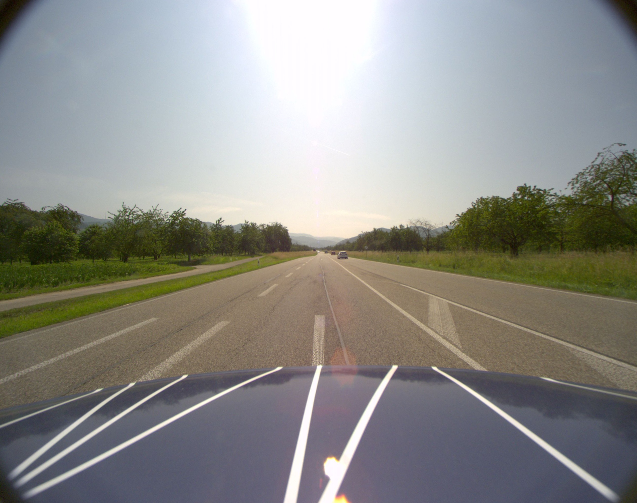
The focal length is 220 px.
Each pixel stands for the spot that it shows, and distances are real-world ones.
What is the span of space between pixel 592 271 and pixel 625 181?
14.2 metres

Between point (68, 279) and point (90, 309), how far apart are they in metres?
11.5

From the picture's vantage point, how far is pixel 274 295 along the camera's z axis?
8689mm

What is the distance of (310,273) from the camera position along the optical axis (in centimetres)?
1683

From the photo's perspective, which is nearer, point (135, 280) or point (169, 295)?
point (169, 295)

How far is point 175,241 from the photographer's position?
3384 centimetres

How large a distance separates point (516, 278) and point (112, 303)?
712 inches

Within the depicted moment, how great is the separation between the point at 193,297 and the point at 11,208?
5125 cm

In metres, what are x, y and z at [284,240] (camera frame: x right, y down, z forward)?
(-11.69, -4.60, 73.86)

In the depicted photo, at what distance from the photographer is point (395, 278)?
12.8m

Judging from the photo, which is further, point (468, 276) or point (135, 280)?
point (135, 280)

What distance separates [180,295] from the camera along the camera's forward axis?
30.2 feet

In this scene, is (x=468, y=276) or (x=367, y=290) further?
(x=468, y=276)

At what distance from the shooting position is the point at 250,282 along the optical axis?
12.6 meters

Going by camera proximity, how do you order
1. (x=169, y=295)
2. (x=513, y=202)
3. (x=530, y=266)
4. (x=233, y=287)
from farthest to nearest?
(x=513, y=202) → (x=530, y=266) → (x=233, y=287) → (x=169, y=295)

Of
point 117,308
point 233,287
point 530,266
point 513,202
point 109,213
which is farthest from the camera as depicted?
point 109,213

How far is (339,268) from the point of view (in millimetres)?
20987

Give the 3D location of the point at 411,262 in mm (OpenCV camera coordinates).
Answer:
(10094, 932, 24694)

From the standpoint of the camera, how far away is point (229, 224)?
66.3m

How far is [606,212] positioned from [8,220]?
72998 mm

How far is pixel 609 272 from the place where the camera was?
891 centimetres

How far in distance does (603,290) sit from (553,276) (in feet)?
7.74

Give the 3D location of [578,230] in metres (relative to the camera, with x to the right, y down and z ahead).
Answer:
(26.90, -2.46, 23.30)
